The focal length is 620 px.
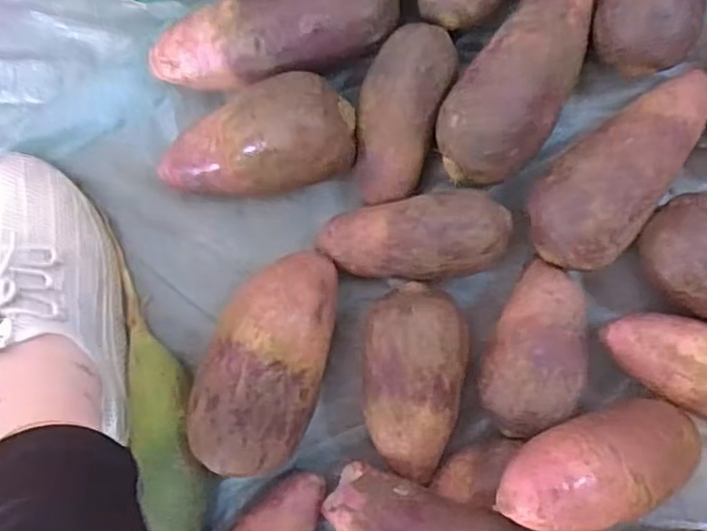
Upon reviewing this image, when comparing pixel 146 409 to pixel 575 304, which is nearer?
pixel 575 304

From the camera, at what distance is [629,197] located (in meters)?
0.394

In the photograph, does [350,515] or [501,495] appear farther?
[350,515]

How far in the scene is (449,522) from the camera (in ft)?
1.265

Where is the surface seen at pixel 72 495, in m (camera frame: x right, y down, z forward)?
(-0.135, 0.111, 0.302)

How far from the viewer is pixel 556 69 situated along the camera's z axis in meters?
0.407

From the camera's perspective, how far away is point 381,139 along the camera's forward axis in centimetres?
43.6

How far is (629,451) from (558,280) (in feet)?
0.399

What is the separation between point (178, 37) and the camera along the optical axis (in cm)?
45.3

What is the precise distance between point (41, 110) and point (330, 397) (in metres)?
0.315

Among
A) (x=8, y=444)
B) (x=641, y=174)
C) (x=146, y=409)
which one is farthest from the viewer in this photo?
(x=146, y=409)

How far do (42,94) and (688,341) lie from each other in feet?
1.675

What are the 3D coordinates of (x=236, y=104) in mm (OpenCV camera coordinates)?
(-78, -107, 437)

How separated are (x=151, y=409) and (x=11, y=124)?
0.819 feet

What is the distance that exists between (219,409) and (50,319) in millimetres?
131

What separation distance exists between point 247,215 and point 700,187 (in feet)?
1.135

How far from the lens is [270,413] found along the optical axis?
41.4 cm

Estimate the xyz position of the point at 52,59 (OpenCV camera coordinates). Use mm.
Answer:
(-225, -153, 503)

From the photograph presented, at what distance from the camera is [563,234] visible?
1.336 feet

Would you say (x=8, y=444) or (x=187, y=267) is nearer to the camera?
(x=8, y=444)

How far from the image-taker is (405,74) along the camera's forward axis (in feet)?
1.408

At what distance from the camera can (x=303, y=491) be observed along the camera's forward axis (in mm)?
451

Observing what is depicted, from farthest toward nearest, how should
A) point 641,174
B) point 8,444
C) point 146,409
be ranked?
1. point 146,409
2. point 641,174
3. point 8,444
